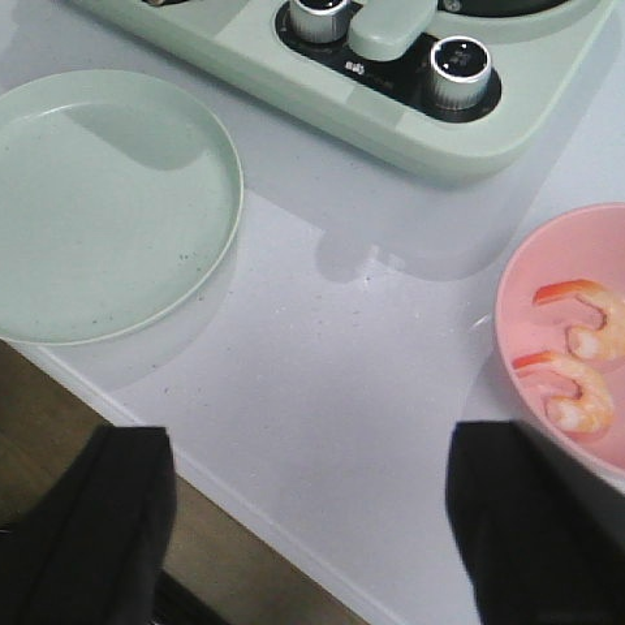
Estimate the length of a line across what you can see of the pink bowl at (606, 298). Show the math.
Physical span ≈ 12.8 cm
Edges: (606, 205), (606, 472)
Span in pixels = 472 − 205 = 267 px
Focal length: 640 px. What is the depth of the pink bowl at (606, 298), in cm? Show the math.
Depth = focal length × physical span / span in pixels = 640 × 12.8 / 267 = 30.7 cm
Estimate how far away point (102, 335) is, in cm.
34.0
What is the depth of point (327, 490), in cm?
32.1
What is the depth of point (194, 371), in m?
0.347
